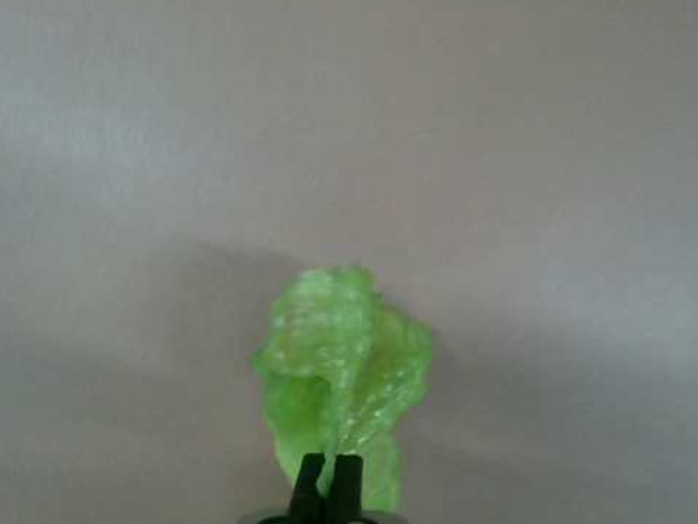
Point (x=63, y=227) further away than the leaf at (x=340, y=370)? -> Yes.
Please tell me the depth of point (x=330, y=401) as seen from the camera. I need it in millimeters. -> Around 178 millimeters.
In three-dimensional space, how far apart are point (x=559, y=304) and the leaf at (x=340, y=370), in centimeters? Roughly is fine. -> Around 11 centimeters.
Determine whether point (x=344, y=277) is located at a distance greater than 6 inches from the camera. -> Yes.
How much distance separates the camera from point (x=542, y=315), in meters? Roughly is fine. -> Around 0.24 meters.
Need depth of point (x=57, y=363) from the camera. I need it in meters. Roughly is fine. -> Around 0.22 meters.
